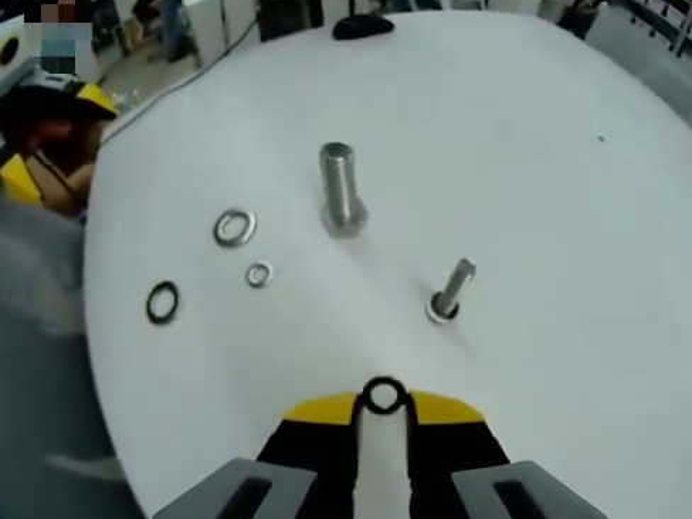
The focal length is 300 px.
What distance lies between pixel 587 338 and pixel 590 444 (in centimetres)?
7.8

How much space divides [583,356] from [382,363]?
0.141 m

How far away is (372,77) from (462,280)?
305mm

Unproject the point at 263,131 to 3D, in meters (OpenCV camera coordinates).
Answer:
(-0.088, -0.132, 0.283)

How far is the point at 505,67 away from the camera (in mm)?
342

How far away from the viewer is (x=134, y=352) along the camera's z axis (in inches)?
7.11

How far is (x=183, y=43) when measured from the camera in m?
2.428

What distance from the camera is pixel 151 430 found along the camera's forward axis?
152mm

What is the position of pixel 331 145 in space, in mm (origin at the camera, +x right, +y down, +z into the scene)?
(-9, -64, 162)

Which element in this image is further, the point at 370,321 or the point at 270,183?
the point at 270,183

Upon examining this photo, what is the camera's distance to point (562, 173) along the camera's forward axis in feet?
0.753

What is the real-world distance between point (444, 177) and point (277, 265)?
14.9 centimetres

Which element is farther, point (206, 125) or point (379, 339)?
point (206, 125)

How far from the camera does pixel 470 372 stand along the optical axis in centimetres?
15.9

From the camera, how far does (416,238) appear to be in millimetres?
206

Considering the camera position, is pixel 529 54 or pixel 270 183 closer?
pixel 270 183

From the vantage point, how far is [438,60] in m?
0.347

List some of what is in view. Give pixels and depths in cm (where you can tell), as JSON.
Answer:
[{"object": "small bolt", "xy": [448, 289], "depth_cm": 14.6}, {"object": "small washer", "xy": [384, 399]}]
